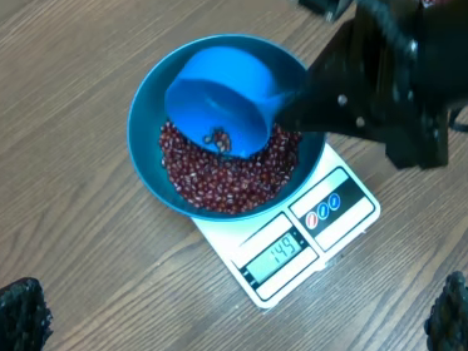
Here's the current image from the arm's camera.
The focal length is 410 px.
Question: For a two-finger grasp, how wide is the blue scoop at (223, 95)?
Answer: 8.0 cm

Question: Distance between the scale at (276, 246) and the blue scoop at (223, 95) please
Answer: 16.5 cm

